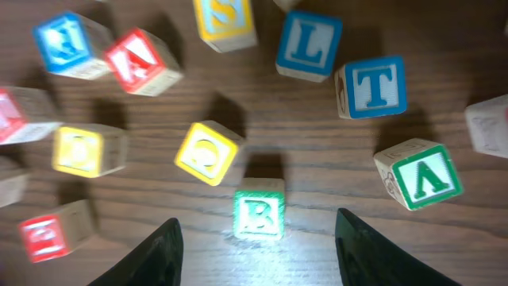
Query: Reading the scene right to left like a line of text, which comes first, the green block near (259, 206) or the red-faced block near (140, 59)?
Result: the green block
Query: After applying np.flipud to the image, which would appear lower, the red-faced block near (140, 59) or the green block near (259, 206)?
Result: the red-faced block
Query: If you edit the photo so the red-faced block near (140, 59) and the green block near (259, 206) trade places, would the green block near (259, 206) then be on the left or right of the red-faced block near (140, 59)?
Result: left
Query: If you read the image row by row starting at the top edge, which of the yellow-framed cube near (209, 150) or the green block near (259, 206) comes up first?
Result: the yellow-framed cube
